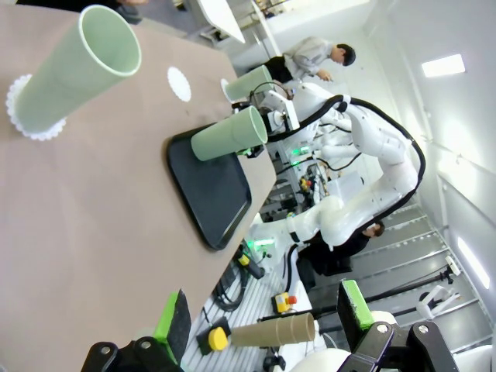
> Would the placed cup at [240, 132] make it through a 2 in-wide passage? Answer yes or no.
No.
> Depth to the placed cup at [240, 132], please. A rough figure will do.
22 in.
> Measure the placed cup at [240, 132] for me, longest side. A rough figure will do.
7 in.
